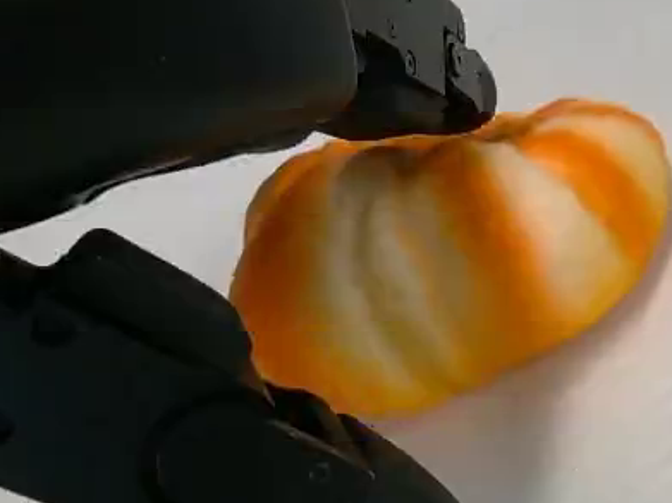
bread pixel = 454,251
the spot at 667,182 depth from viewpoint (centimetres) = 15.4
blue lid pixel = No blue lid in view.
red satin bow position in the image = Not in view.
